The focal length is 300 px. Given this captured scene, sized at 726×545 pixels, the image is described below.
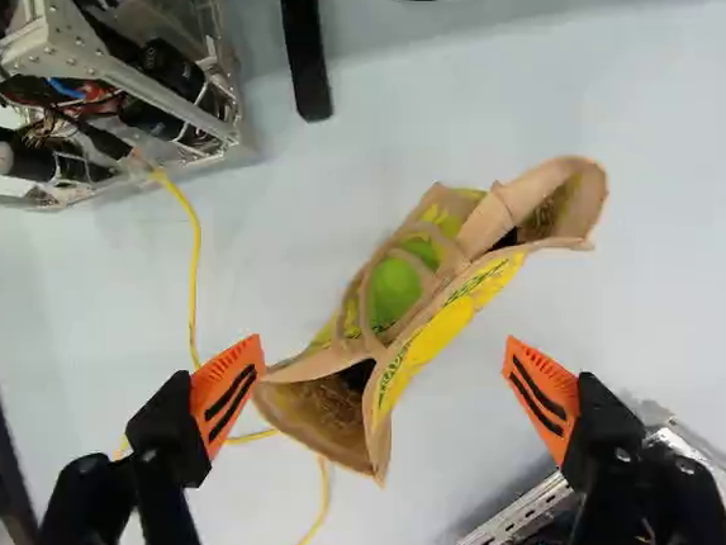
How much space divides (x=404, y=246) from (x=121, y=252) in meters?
0.67

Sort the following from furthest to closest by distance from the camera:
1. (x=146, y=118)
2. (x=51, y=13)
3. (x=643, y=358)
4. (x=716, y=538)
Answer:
1. (x=643, y=358)
2. (x=146, y=118)
3. (x=51, y=13)
4. (x=716, y=538)

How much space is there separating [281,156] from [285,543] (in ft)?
2.97

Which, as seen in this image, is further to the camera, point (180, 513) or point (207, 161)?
point (207, 161)

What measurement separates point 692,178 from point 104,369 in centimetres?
134.2

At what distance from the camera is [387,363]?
0.35m

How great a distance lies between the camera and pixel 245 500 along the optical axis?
73.9cm

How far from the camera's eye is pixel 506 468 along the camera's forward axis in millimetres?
612

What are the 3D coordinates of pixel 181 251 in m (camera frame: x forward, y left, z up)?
(0.714, 0.408, 0.047)

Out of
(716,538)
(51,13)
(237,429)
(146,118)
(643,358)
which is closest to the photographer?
(716,538)

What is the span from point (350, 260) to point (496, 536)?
0.63m

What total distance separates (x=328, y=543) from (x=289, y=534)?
0.323 feet

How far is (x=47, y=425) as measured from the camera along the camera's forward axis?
2.753 feet

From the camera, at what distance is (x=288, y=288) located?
673 mm

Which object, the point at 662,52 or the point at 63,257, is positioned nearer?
the point at 662,52

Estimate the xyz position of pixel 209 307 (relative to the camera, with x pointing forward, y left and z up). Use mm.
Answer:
(713, 347, -80)

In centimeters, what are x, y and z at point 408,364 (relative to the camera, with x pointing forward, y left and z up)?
(48.2, -7.4, -14.8)

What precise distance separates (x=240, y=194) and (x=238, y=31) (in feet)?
1.09

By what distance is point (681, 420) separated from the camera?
0.54 m

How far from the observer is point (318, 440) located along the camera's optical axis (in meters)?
0.35

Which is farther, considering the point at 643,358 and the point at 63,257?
the point at 63,257

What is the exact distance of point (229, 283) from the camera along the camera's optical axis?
698 mm

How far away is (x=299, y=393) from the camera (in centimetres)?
44.3
